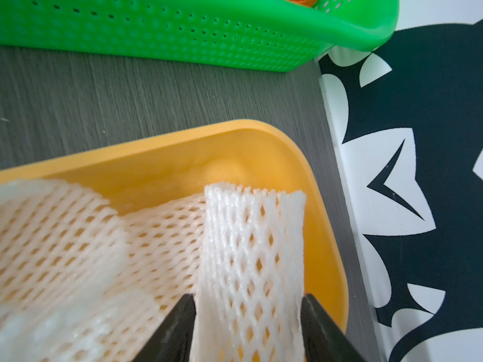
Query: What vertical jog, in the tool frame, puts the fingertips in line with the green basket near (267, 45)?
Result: 10.7 cm up
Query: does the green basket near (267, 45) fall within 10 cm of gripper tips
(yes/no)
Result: no
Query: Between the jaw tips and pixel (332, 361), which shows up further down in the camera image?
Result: pixel (332, 361)
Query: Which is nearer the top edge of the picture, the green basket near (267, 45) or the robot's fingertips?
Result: the green basket near (267, 45)
